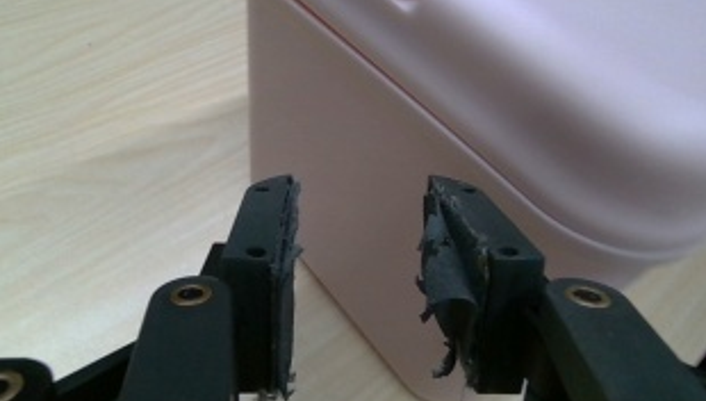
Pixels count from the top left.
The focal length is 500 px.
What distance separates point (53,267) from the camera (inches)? 8 inches
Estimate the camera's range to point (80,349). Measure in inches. 8 inches
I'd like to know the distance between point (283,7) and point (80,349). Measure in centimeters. 16 centimeters
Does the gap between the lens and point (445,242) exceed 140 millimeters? No
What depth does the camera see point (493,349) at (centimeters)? 8 centimeters
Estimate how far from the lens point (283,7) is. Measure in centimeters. 15 centimeters
